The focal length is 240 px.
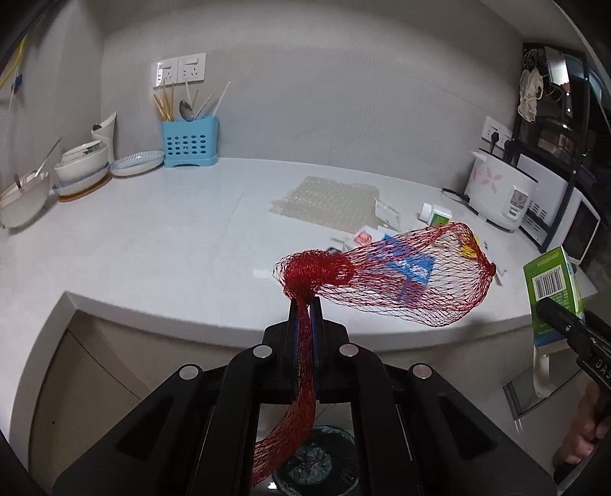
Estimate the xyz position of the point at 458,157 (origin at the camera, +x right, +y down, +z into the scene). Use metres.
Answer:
(0.526, -0.318, 0.625)

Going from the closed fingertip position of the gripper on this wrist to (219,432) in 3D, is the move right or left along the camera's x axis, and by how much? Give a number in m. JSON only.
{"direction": "left", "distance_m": 0.020}

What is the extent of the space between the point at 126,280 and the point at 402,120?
0.74 meters

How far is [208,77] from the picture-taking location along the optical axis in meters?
0.48

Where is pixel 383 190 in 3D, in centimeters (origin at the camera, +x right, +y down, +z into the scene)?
(20.3, -15.4, 56.3)

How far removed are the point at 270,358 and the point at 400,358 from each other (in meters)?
0.30

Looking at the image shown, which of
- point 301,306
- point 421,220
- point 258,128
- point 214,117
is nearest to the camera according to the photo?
point 301,306

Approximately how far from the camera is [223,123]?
1.862 feet

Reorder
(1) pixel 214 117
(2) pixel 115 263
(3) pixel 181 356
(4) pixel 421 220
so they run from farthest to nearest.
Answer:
1. (1) pixel 214 117
2. (4) pixel 421 220
3. (3) pixel 181 356
4. (2) pixel 115 263

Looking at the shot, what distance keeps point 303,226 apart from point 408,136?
49.7cm

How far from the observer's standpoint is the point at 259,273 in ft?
0.89

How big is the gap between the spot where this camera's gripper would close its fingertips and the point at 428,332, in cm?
18.3

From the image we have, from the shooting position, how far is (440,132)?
1.909 feet

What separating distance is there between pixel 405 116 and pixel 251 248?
1.952 feet

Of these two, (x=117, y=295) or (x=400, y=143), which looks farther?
(x=400, y=143)

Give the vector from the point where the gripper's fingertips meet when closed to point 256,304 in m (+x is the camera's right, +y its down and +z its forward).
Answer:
(-0.048, 0.020, 0.102)

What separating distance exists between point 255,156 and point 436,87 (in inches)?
23.46

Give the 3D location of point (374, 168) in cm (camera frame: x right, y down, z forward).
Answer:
(21.5, -25.3, 66.3)

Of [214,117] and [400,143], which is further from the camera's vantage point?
[400,143]

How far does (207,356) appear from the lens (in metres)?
0.28

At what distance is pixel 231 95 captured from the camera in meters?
0.52

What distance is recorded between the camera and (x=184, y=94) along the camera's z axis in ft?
1.63

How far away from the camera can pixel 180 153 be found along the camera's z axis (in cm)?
53.4

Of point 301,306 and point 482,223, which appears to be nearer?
point 301,306

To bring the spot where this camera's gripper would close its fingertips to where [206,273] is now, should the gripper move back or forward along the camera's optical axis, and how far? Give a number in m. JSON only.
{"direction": "forward", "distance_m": 0.128}

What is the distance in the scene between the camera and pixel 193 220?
13.63 inches

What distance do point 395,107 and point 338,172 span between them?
0.27 meters
